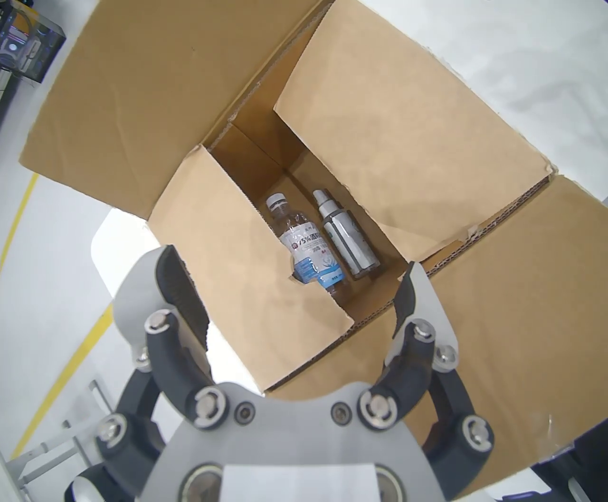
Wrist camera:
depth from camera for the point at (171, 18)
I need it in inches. Approximately 5.9 in.
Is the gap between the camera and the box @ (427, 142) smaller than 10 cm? nope
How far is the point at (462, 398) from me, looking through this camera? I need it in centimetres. The depth is 7.2 cm.
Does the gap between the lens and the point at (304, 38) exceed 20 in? nope
